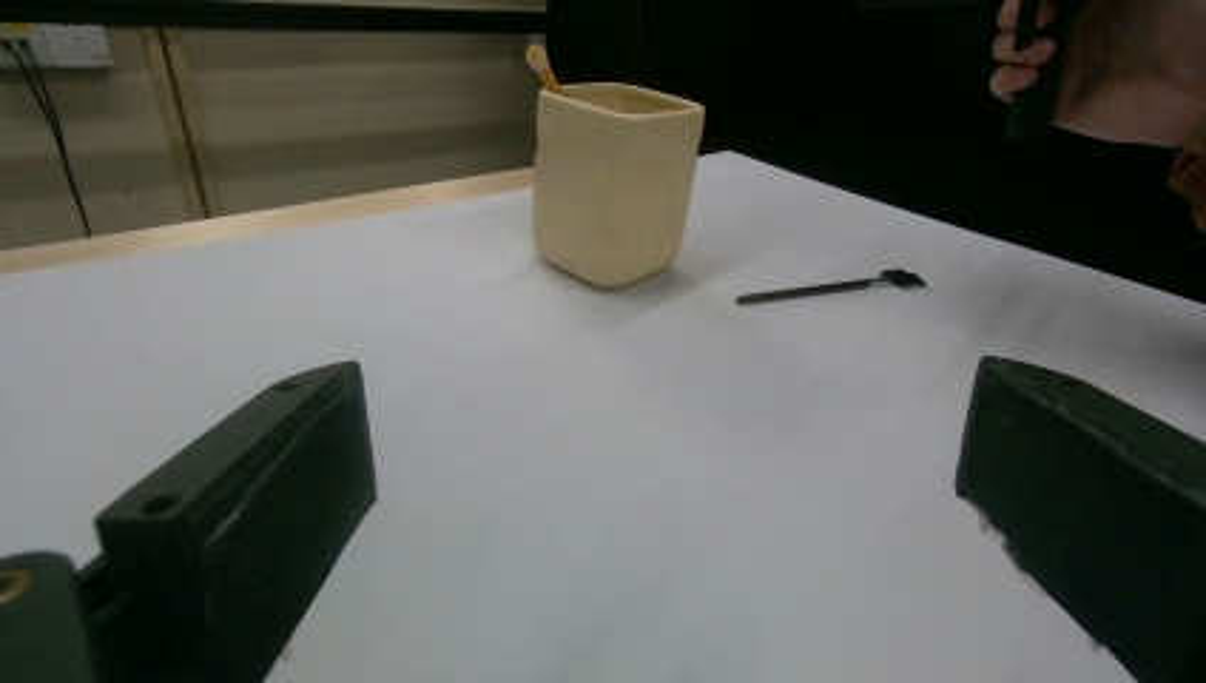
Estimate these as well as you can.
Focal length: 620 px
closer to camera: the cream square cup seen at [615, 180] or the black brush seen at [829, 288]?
The cream square cup.
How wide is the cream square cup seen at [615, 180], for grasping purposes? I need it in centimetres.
9.8 centimetres.
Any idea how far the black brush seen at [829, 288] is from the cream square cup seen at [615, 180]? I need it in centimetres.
17.7 centimetres.
